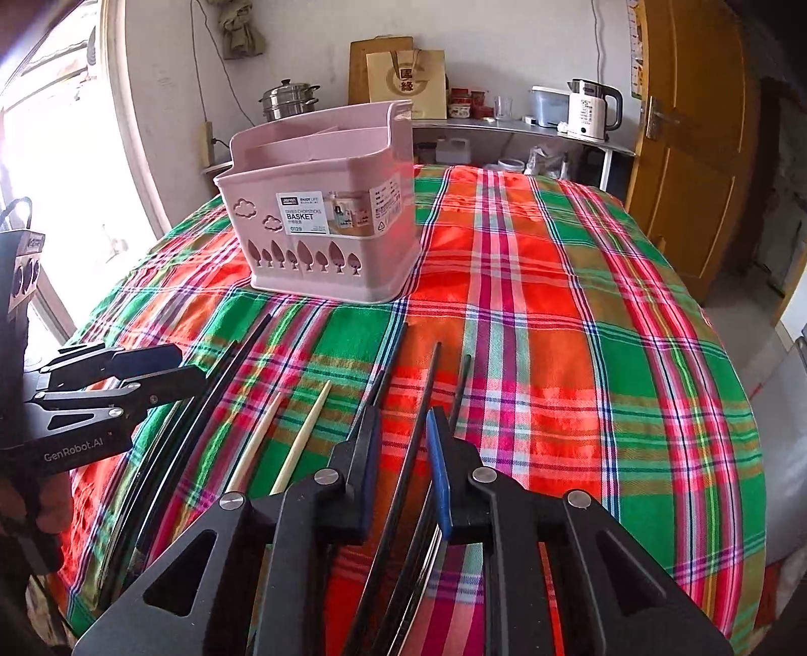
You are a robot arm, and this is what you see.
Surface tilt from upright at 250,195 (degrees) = 4
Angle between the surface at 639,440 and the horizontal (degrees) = 0
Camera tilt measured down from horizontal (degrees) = 44
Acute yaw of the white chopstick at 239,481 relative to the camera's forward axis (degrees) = 18
